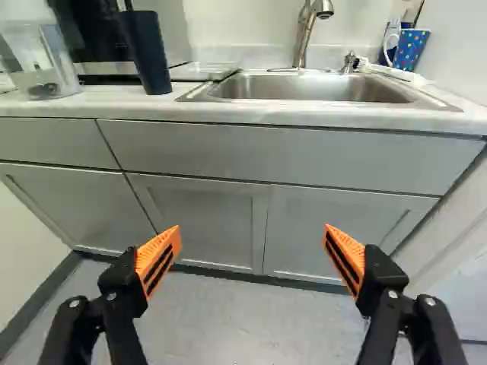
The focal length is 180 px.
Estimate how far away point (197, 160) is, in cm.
46.1
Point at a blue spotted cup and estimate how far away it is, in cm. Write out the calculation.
Location: (413, 39)
Endpoints: (398, 45), (421, 51)
Apparent size = √((421 − 398)² + (51 − 45)²) = 24 px
Actual size ≈ 7.6 cm
Depth = focal length × actual size / apparent size = 180 × 7.6 / 24 = 57.0 cm
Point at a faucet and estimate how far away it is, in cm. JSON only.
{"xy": [320, 9], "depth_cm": 46.1}
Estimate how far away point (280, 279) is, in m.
0.845
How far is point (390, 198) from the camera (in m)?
0.445
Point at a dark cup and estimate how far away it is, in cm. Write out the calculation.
Location: (141, 28)
Endpoints: (131, 55), (163, 48)
Apparent size = √((163 − 131)² + (55 − 48)²) = 33 px
Actual size ≈ 7.2 cm
Depth = focal length × actual size / apparent size = 180 × 7.2 / 33 = 39.3 cm
